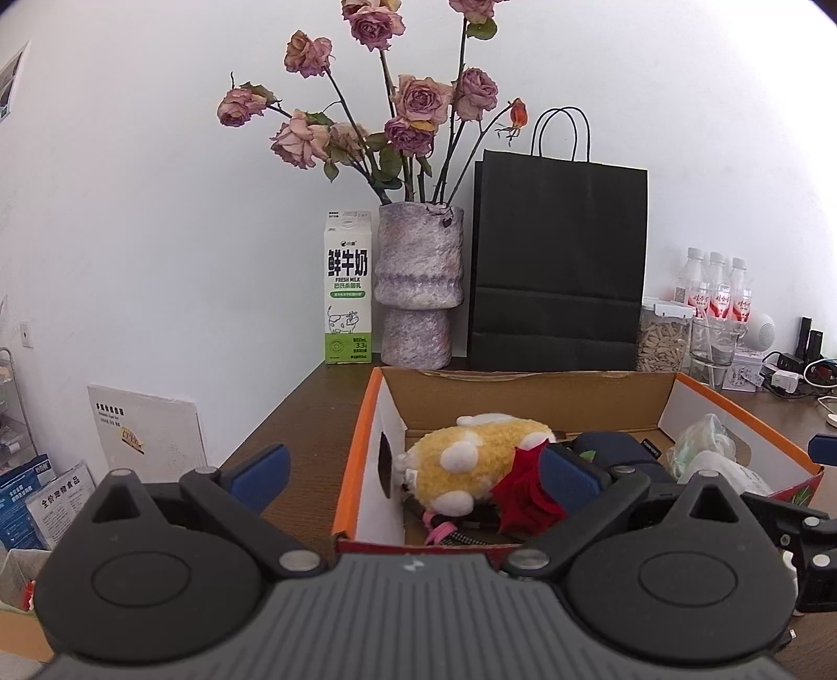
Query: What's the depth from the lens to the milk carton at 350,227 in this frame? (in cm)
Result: 55.4 cm
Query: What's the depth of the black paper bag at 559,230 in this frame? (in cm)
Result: 50.8 cm
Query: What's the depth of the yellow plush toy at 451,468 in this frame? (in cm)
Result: 21.9 cm
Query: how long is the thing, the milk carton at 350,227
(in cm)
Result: 23.2 cm
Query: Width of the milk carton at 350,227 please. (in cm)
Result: 6.9 cm
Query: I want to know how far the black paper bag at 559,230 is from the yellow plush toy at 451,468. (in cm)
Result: 41.6 cm
